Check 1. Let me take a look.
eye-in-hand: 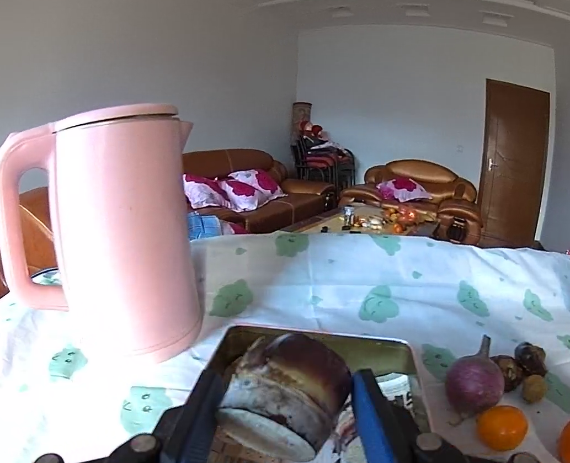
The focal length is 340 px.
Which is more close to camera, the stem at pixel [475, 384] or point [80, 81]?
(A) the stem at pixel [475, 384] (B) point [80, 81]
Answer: A
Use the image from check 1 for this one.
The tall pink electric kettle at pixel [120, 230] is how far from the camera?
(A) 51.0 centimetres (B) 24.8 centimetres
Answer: B
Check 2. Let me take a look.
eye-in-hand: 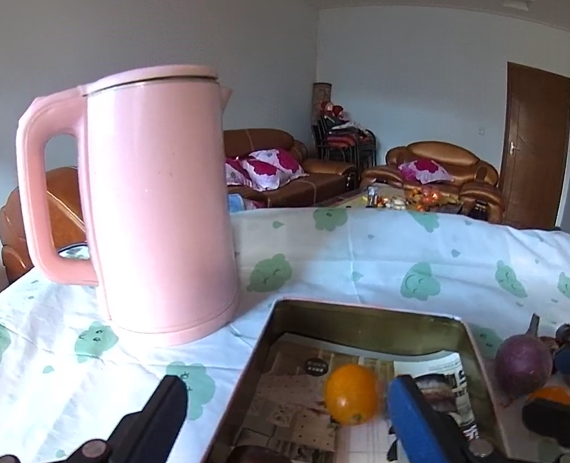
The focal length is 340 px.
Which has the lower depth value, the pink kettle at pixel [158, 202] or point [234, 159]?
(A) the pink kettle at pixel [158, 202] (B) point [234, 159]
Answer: A
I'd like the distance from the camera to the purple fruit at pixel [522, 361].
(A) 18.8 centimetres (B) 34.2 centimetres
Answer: A
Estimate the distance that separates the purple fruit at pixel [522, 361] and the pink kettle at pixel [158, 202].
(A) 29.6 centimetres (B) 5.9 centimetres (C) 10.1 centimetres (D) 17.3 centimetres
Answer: A
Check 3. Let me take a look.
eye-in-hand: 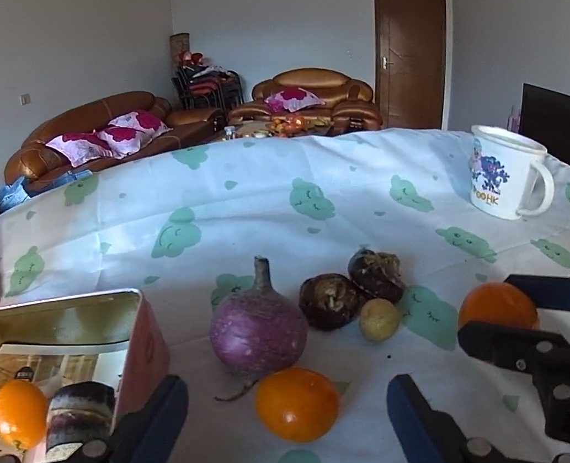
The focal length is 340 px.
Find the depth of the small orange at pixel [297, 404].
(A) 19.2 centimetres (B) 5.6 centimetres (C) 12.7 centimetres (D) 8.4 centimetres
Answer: C
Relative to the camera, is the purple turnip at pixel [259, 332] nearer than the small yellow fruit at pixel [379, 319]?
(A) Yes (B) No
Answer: A
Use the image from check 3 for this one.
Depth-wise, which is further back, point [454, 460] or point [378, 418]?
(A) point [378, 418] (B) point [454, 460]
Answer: A
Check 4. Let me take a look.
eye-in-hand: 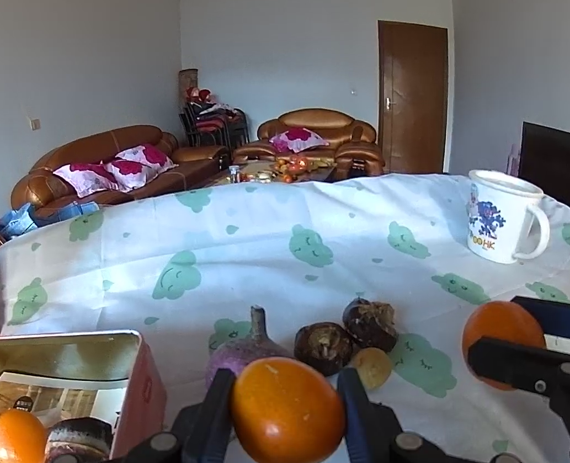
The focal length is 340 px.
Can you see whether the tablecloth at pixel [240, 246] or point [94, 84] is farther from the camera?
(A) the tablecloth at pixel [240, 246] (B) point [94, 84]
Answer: B
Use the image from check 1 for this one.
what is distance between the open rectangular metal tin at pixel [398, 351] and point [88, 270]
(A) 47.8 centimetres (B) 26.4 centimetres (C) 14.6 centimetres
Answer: B
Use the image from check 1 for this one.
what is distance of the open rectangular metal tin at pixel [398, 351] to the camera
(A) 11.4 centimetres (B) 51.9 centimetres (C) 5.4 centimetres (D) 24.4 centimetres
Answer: D
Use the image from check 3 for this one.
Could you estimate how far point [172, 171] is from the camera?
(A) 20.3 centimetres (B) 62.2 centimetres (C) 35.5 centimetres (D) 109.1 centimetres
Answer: C
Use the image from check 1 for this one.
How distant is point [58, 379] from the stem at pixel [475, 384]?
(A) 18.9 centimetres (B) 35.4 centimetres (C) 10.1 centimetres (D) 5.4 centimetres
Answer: B
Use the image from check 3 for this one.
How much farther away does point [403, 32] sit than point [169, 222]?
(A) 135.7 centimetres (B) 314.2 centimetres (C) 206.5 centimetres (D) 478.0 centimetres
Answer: B
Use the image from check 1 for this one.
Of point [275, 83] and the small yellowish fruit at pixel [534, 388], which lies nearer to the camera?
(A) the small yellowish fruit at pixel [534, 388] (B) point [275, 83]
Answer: A
